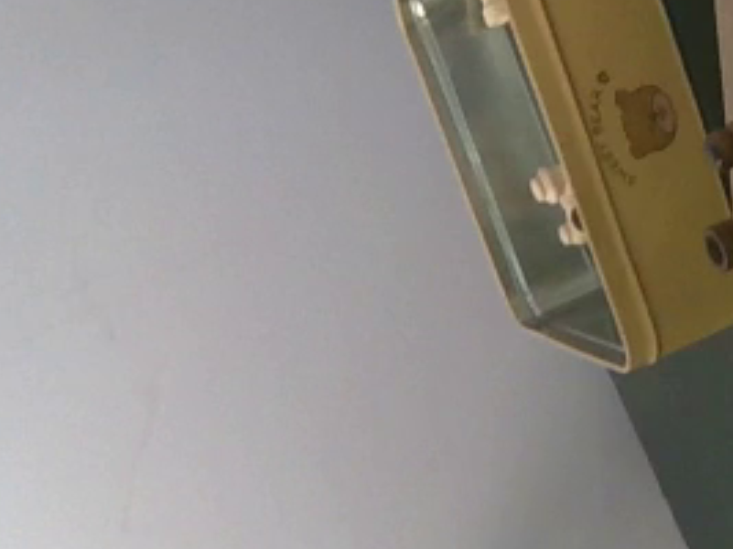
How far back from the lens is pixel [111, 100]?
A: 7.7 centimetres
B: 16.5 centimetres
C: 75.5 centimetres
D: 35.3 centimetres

C

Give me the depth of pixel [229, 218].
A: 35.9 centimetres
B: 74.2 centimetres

B

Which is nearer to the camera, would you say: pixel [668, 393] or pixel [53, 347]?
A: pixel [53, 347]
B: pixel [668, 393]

B

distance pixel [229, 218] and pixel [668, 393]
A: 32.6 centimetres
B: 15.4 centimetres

A

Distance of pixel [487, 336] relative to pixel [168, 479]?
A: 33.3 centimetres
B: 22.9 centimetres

B

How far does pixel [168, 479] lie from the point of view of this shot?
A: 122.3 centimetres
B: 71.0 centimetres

B

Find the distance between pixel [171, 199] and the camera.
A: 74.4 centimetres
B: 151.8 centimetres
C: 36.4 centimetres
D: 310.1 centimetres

A

